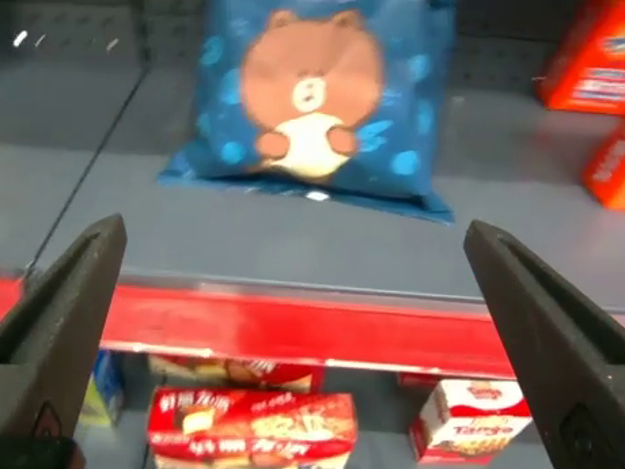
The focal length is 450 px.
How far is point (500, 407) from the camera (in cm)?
49.3
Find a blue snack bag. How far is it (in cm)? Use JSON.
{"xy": [325, 68], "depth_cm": 26.5}
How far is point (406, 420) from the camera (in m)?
0.606
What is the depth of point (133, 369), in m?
0.647
